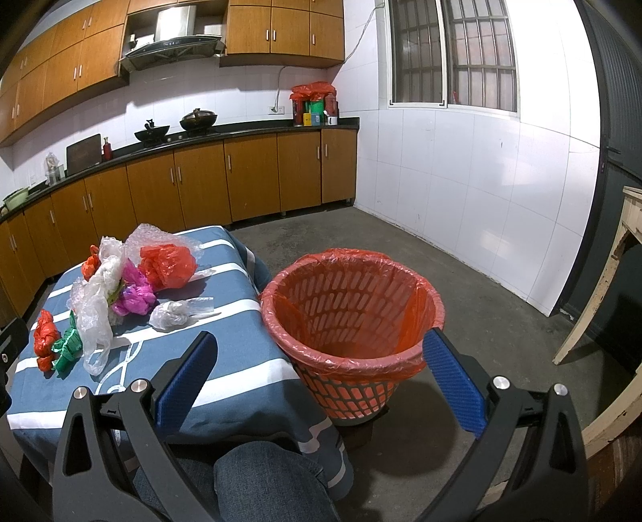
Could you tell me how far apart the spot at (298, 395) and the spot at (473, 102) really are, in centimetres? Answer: About 180.3 cm.
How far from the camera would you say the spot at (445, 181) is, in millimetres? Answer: 1363 mm, roughly.
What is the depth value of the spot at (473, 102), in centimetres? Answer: Its depth is about 113.7 cm.
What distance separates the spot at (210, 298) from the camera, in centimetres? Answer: Somewhere near 36.3 cm.
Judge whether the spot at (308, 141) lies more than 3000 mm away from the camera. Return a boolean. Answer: False
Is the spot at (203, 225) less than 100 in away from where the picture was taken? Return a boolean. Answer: True
